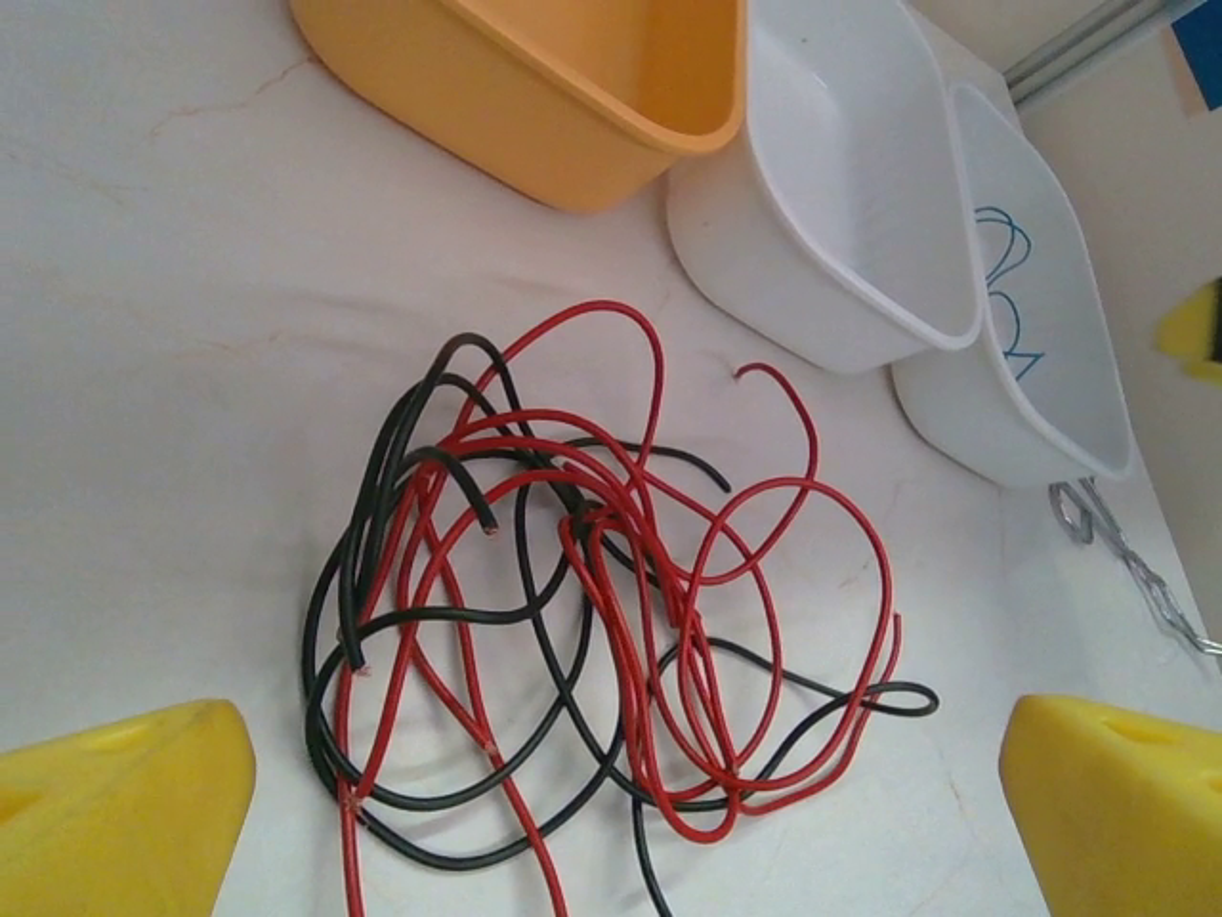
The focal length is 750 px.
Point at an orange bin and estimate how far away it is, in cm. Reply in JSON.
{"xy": [575, 100], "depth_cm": 23.0}
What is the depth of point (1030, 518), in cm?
47.3
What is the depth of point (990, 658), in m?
0.39
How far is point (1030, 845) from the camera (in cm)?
8.9
